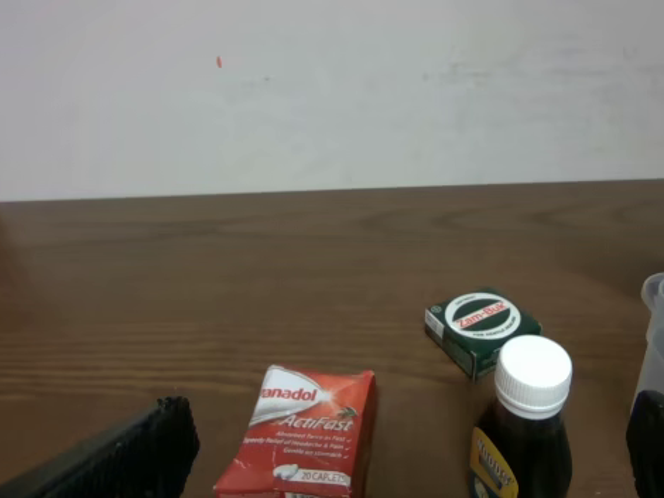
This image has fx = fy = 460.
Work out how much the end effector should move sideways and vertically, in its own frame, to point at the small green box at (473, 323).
5.5cm right, 12.3cm down
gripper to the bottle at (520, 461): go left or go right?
Right
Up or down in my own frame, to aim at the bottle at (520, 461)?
Down
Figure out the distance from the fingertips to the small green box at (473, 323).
25.2cm
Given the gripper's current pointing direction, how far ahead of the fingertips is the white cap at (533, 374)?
7.2cm
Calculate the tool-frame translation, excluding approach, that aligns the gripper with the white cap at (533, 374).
5.3cm right, 5.0cm down
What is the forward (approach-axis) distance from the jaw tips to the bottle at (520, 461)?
6.8cm
